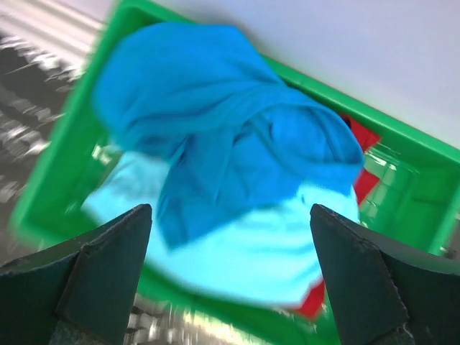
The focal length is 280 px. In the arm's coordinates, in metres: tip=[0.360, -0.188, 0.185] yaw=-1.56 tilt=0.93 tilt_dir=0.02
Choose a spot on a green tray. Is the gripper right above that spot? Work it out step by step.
Green tray: pixel (412, 206)
Spot straight below the gripper: (232, 204)
Offset right in the image ~ 0.193 m
Offset up in the image ~ -0.007 m
Image right, in the arm's axes = (cos(yaw), sin(yaw)) = (cos(-1.56), sin(-1.56)) = (0.011, -1.000)
Image up, in the arm's axes = (-sin(yaw), cos(yaw)) = (1.000, 0.011)
Move = offset right * image right + offset up * image up = 0.193 * (0.011, -1.000) + (-0.007) * (1.000, 0.011) = (-0.005, -0.193) m
New position = tip + move = (0.360, -0.188) + (-0.005, -0.193) = (0.355, -0.381) m
Distance to move = sqrt((-0.005)**2 + (-0.193)**2) = 0.193 m
Lined up (within 0.02 m)? 0.193 >= 0.02, so no
